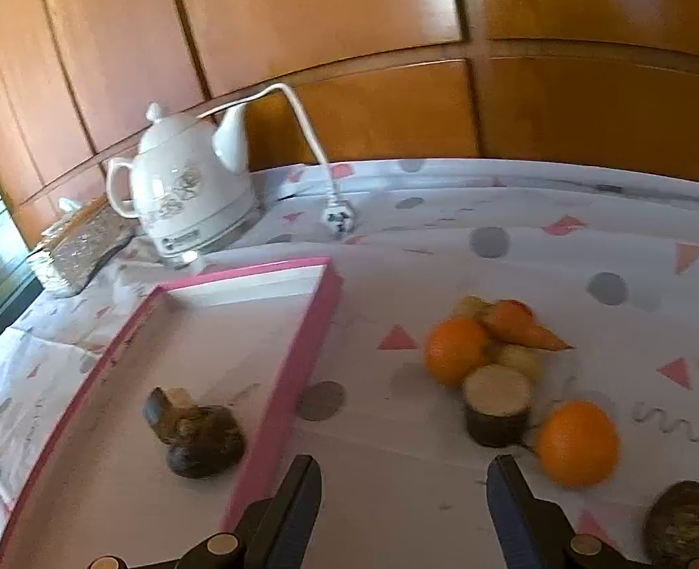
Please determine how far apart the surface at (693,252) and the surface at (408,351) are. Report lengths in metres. approximately 0.232 metres
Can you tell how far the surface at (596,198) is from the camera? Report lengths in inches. approximately 13.7 inches
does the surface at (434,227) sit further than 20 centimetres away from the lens yes
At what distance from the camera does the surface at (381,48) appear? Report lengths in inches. approximately 16.3 inches
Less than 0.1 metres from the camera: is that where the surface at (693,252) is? no
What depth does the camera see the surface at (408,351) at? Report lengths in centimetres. approximately 25.4 centimetres
